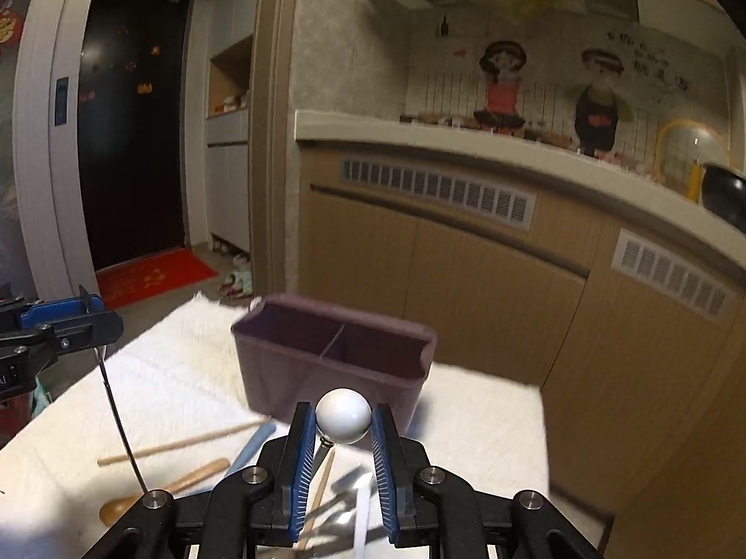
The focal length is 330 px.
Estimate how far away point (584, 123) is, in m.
0.73
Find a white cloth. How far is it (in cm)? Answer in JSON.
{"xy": [177, 378], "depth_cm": 38.4}
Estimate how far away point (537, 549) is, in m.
0.04
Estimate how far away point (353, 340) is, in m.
0.34
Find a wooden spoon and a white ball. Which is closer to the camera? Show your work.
Wooden spoon: pixel (112, 511), depth ~ 20.9 cm
White ball: pixel (344, 415), depth ~ 11.9 cm
Compare the depths: 11.9 < 20.9
Answer: white ball
